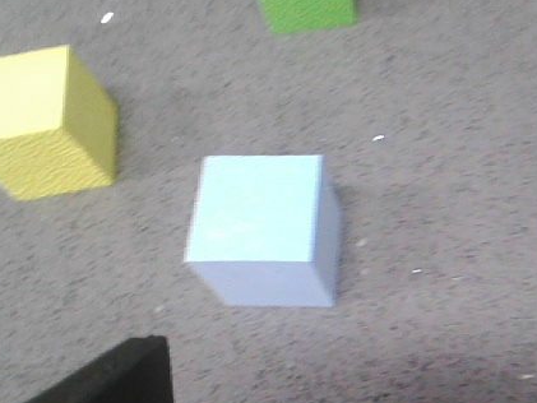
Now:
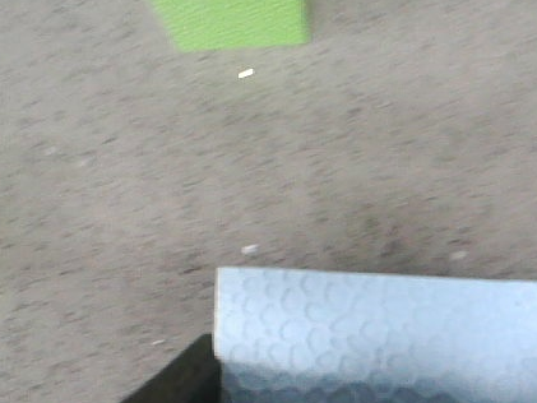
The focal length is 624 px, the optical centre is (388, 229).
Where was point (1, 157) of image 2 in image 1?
[156, 99]
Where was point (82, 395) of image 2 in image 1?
hidden
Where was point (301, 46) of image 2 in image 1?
[352, 25]
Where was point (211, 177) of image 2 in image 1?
[292, 101]
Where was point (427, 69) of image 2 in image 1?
[438, 31]
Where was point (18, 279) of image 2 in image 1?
[163, 166]
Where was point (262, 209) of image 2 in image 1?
[326, 117]
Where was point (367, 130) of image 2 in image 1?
[398, 68]
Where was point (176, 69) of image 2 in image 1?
[270, 44]
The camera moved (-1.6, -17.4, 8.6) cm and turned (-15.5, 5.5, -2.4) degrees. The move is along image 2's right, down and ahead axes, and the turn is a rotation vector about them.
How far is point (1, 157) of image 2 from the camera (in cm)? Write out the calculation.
In image 1: (156, 99)
Lens distortion: small
Corrected for the turn = (156, 99) rotated by (15.5, -5.5, 2.4) degrees = (66, -117)
Parallax in y = -117 - 157 = -274 px
Pixels from centre = -117 - 229 = -346 px
Depth = (focal length · move down - pixels from centre · move ahead) / parallax = (624 · (-17.4) - (-346) · 8.6) / (-274) = (-10857.6 - (-2975.6)) / (-274) = -7882 / (-274) = 28.8 cm
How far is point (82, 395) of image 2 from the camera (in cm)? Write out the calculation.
In image 1: hidden, so can't triangulate
Depth ≈ 26.6 cm
